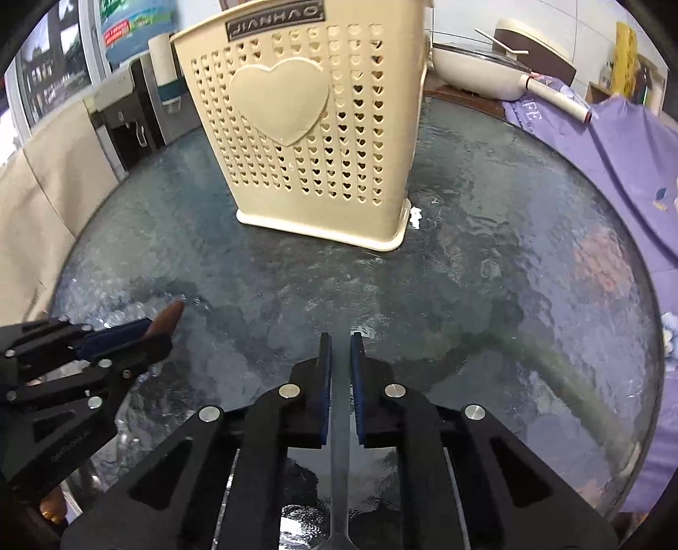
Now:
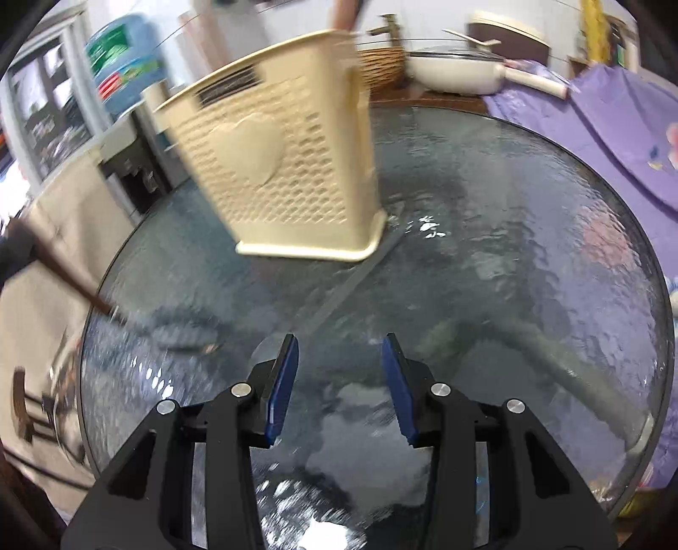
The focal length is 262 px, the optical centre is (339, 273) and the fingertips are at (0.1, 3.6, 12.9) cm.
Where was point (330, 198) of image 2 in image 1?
[369, 174]
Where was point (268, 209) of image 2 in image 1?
[286, 176]
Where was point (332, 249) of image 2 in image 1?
[354, 234]
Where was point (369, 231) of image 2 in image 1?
[398, 220]
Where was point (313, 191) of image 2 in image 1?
[350, 163]
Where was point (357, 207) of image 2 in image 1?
[397, 190]
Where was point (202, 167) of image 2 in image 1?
[213, 114]
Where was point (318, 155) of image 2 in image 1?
[368, 121]
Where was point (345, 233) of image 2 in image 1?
[375, 218]
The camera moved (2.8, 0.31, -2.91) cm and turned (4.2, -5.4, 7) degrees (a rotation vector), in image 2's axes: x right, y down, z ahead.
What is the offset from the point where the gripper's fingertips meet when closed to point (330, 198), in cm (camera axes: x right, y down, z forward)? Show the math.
In image 1: (369, 174)
Lens distortion: small
With the camera's turn undone = (369, 174) rotated by (-4.2, 5.4, -7) degrees = (382, 190)
Disparity in x = 382 - 330 = 52 px
Pixels from centre = 382 - 339 = 43 px
Depth = (focal length · move right - pixels from centre · move ahead) / disparity = (262 · 2.8 - 43 · (-2.91)) / 52 = (733.6 - (-125.13)) / 52 = 858.73 / 52 = 16.5 cm
Right of the camera ≈ -0.6 cm
Down from the camera ≈ -4.9 cm
Offset = (right, down, depth) - fingertips = (-0.6, -4.9, 16.5) - (0.1, 3.6, 12.9) = (-0.7, -8.5, 3.6) cm
Between the fingers? no
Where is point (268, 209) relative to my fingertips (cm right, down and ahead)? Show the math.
In image 1: (286, 176)
Lens distortion: small
With the camera's turn undone = (286, 176) rotated by (-4.2, 5.4, -7) degrees = (302, 204)
Disparity in x = 302 - 268 = 34 px
Pixels from centre = 302 - 339 = -37 px
Depth = (focal length · move right - pixels from centre · move ahead) / disparity = (262 · 2.8 - (-37) · (-2.91)) / 34 = (733.6 - 107.67) / 34 = 625.93 / 34 = 18.4 cm
Right of the camera ≈ -5.3 cm
Down from the camera ≈ -4.7 cm
Offset = (right, down, depth) - fingertips = (-5.3, -4.7, 18.4) - (0.1, 3.6, 12.9) = (-5.4, -8.3, 5.5) cm
Between the fingers? no
